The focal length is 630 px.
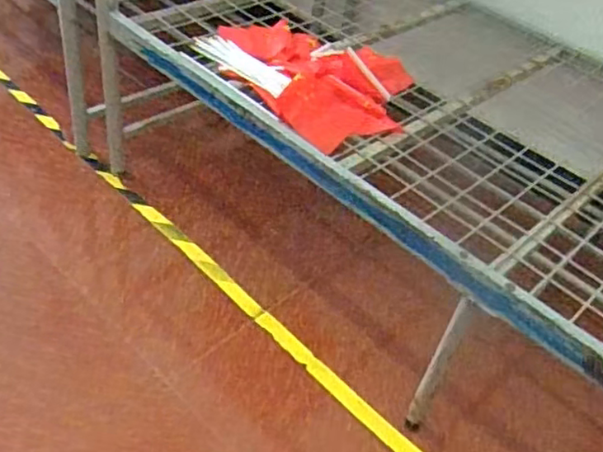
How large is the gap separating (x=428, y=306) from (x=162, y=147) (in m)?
0.858

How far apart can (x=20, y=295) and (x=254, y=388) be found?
1.815 ft

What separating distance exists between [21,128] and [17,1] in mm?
890

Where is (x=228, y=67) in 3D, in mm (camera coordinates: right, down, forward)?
(-148, -319, 1268)

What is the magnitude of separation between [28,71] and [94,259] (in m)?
1.379

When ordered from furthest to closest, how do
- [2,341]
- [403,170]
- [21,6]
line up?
[21,6]
[2,341]
[403,170]

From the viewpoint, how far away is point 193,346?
1.301 m

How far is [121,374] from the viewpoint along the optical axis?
4.004ft

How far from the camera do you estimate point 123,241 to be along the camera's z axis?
4.998ft

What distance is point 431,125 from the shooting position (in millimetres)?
1249

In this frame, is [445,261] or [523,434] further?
[523,434]

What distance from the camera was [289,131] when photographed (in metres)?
1.112

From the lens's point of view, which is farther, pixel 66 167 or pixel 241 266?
pixel 66 167

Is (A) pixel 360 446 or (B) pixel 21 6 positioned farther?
(B) pixel 21 6

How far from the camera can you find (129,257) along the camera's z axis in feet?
4.879

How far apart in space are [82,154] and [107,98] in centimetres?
19.6

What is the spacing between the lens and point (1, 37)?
2.413 metres

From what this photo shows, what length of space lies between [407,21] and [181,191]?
2.408 ft

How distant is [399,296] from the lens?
1.432 meters

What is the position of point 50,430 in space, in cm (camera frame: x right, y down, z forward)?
(-44.3, 36.0, 111.2)

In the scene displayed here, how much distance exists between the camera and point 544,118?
4.519ft

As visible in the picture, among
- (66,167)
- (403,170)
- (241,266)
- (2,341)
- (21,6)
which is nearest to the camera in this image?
(403,170)

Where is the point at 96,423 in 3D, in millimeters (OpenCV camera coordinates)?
(-369, 356, 1137)
